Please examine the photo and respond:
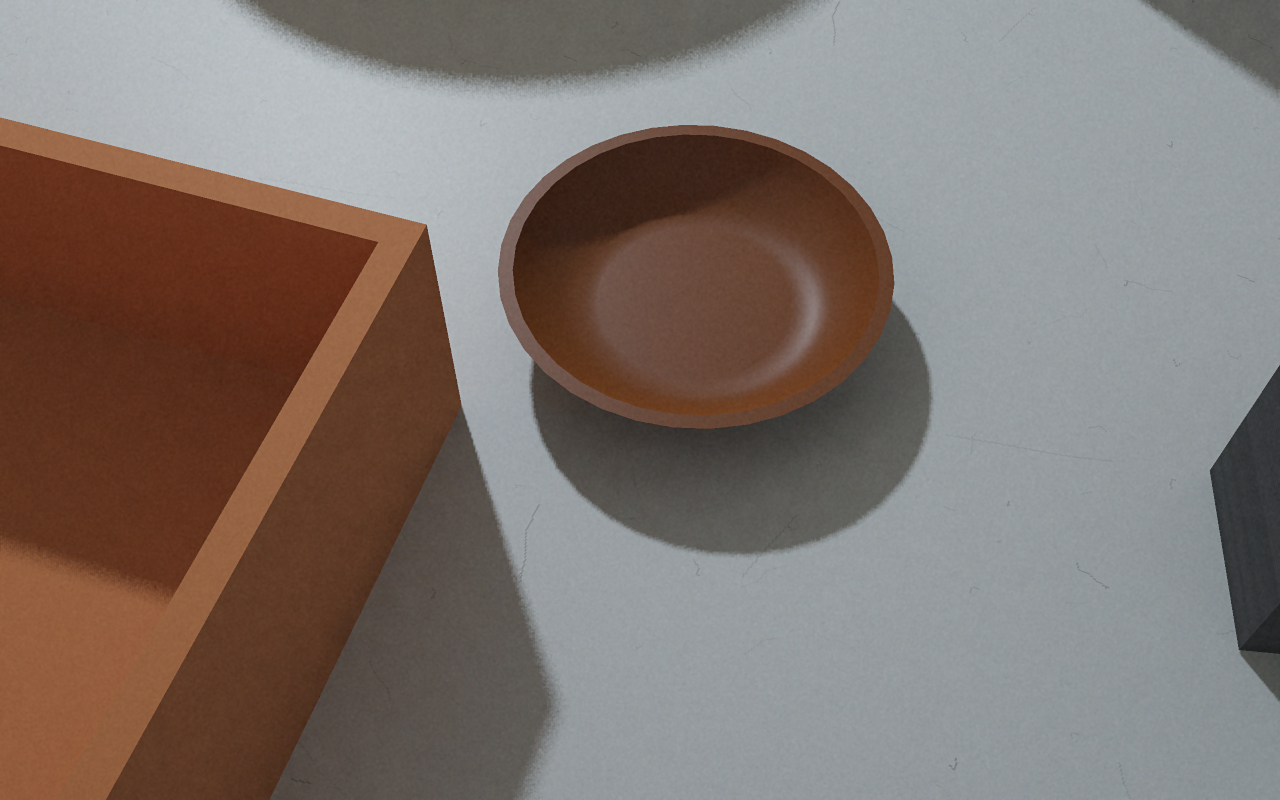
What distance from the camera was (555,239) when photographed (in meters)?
0.282

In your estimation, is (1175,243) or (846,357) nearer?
(846,357)

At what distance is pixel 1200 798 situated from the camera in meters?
0.224

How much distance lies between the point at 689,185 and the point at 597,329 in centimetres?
4.2

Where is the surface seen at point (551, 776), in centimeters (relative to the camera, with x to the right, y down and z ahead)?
(-1.5, 6.3, 22.6)

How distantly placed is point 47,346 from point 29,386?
0.010m

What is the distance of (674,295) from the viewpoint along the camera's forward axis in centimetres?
28.0

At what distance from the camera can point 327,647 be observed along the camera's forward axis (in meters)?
0.231

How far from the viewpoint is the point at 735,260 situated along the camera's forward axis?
0.937ft

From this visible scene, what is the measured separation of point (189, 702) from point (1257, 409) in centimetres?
18.5

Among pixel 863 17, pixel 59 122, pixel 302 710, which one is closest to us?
pixel 302 710

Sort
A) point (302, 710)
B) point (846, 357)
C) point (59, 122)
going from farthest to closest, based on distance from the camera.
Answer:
point (59, 122)
point (846, 357)
point (302, 710)

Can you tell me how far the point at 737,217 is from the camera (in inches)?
11.50

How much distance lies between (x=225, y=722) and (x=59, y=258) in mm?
110

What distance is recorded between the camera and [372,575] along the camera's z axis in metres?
0.244

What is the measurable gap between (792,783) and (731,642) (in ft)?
0.089

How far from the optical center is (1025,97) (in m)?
0.320

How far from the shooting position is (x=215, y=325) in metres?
0.262

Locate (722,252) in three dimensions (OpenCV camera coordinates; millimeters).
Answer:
(18, -32, 287)

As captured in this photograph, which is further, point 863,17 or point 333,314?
point 863,17

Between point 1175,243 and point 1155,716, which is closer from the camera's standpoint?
point 1155,716

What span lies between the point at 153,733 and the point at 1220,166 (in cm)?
25.5

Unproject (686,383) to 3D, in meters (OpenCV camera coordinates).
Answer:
(0.009, -0.003, 0.267)
